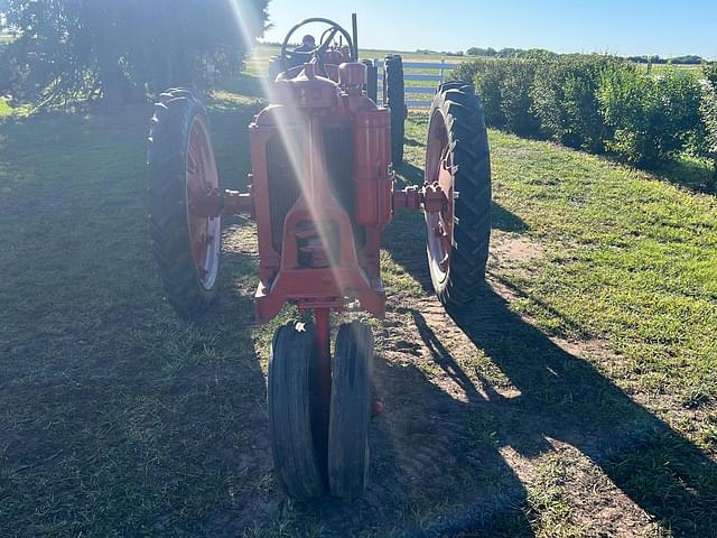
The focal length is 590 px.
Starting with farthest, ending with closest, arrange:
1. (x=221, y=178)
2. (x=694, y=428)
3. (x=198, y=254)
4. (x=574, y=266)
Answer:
(x=221, y=178) > (x=574, y=266) > (x=198, y=254) > (x=694, y=428)

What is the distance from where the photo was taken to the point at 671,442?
3301mm

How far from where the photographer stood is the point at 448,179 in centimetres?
430

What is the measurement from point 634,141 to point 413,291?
642cm

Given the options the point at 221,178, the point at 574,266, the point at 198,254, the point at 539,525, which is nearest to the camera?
the point at 539,525

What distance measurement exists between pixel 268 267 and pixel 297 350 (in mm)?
710

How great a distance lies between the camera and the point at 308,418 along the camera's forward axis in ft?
8.86

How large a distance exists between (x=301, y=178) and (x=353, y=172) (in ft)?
1.29

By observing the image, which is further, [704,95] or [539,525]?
[704,95]

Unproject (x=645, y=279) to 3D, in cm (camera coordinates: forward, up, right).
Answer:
(532, -10, 257)

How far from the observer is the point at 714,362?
4043 millimetres

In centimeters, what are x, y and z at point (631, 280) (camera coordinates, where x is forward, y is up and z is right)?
(531, -11, 244)

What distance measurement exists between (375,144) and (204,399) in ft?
6.24

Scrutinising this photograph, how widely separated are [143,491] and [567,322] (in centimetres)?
324

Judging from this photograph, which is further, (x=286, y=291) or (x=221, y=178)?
(x=221, y=178)

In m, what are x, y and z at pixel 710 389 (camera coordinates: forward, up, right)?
(3.76, -0.76, 2.23)

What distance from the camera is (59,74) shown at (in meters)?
15.1

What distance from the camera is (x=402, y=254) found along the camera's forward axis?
603 centimetres

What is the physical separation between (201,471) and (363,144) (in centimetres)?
196

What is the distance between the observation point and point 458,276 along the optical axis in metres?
4.21

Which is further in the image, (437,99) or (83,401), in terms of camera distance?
(437,99)

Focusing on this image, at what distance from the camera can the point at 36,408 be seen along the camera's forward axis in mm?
3682

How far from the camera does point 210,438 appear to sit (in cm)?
338
